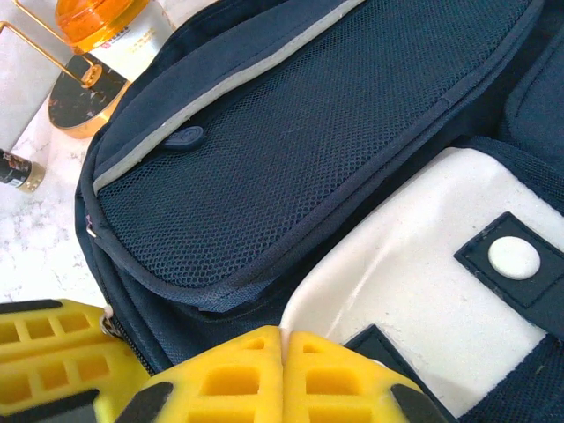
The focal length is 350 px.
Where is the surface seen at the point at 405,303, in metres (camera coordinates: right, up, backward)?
(0.040, -0.029, -0.112)

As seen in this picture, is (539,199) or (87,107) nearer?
(539,199)

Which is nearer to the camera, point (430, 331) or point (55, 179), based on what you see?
point (430, 331)

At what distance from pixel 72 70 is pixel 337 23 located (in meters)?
0.428

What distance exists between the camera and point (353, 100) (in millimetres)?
135

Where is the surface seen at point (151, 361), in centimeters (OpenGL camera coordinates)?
(-4.9, -5.5, -12.9)

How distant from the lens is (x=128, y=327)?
0.136m

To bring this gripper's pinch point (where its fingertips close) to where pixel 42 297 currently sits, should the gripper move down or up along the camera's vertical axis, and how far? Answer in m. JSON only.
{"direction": "down", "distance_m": 0.048}

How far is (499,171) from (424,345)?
0.067m

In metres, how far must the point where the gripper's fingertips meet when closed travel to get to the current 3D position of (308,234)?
0.036

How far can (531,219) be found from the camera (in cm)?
11.4

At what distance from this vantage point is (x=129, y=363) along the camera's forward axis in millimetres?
135

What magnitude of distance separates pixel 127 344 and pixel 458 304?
124 mm

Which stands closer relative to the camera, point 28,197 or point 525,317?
point 525,317

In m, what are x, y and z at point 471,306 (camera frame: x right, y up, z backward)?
(0.059, -0.029, -0.108)

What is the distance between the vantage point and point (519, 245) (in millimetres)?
109

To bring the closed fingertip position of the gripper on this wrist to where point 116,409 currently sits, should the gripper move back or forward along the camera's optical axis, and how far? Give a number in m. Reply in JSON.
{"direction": "forward", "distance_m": 0.027}

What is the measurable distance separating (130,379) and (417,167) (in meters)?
0.135

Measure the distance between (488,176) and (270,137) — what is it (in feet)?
0.266

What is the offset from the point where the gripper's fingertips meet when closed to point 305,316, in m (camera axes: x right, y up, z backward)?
(0.007, 0.005, -0.013)

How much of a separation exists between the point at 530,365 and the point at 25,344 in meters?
0.164

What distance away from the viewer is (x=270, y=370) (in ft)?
0.223

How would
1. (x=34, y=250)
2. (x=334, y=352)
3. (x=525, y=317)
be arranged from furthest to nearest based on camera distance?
1. (x=34, y=250)
2. (x=525, y=317)
3. (x=334, y=352)

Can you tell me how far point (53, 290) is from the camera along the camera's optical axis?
0.346 metres

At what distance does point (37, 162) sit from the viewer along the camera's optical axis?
0.445 m

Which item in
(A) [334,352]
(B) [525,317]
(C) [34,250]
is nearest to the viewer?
(A) [334,352]

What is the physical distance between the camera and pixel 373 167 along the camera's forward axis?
0.115 metres
